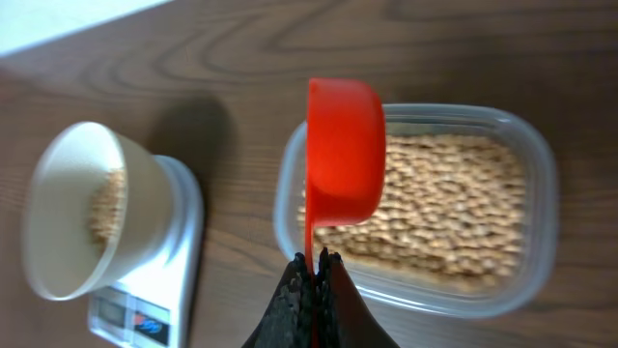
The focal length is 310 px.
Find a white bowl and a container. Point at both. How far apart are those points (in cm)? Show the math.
White bowl: pixel (70, 270), depth ≈ 32.0 cm
Container: pixel (412, 119), depth ≈ 19.6 cm
Offset in the image plane ≈ 33.8 cm
Depth offset = 32.0 - 19.6 = 12.4 cm
Distance = √(offset in the image plane² + depth offset²) = √(33.8² + 12.4²) = 36.0 cm
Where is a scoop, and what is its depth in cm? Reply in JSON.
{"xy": [346, 133], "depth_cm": 9.9}
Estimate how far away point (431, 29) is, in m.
0.269
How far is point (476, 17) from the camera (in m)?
0.253
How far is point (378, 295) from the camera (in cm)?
18.5
